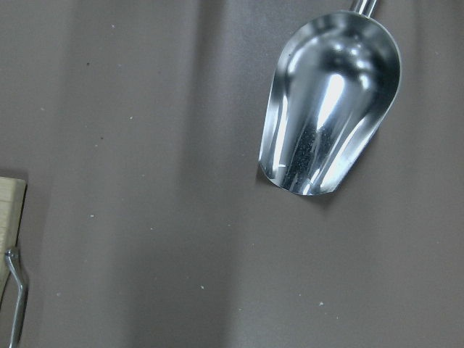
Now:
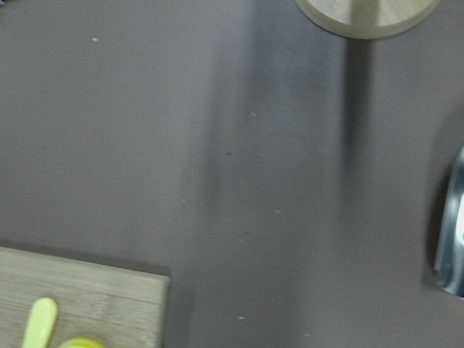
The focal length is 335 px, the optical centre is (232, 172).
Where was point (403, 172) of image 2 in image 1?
[247, 82]
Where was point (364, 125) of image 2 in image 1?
[215, 38]
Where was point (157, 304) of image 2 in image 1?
[7, 202]
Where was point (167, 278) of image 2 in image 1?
[22, 180]
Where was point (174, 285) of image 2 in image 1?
[31, 188]
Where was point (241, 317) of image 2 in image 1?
[92, 216]
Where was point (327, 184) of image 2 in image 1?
[178, 93]
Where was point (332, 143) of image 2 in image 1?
[185, 54]
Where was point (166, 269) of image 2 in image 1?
[24, 173]
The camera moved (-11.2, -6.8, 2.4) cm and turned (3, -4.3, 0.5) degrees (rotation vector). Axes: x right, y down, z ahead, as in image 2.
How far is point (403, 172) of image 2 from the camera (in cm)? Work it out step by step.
In image 1: (247, 82)
Lens distortion: small
Corrected for the turn = (247, 82) rotated by (-3, 4.3, -0.5) degrees = (271, 100)
Parallax in x = 271 - 403 = -132 px
Pixels from centre = 271 - 232 = 39 px
Depth = (focal length * move right - pixels from centre * move ahead) / parallax = (335 * (-11.2) - 39 * 2.4) / (-132) = (-3752 - 93.6) / (-132) = -3845.6 / (-132) = 29.1 cm
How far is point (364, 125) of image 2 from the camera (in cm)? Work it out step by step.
In image 1: (215, 38)
Lens distortion: small
Corrected for the turn = (215, 38) rotated by (-3, 4.3, -0.5) degrees = (239, 58)
Parallax in x = 239 - 364 = -125 px
Pixels from centre = 239 - 232 = 7 px
Depth = (focal length * move right - pixels from centre * move ahead) / parallax = (335 * (-11.2) - 7 * 2.4) / (-125) = (-3752 - 16.8) / (-125) = -3768.8 / (-125) = 30.2 cm
